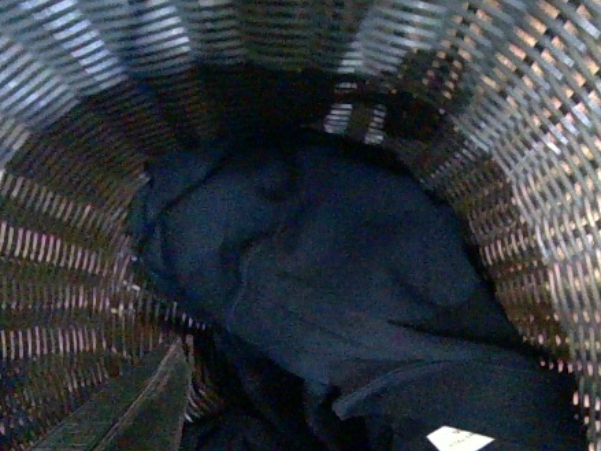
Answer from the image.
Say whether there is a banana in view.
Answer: No, there is no banana in view.
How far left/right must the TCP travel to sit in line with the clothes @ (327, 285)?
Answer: Left by 24 mm.
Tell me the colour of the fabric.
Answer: The fabric is a dark navy blue or black.
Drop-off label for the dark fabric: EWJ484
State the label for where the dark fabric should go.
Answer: The dark fabric should go to the place labelled EWJ484.
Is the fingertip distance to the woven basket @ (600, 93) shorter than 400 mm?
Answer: Yes.
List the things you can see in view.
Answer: I can see a woven basket, dark fabric inside it, a small white tag-like patch and a dark gripper-like piece at the lower left edge.
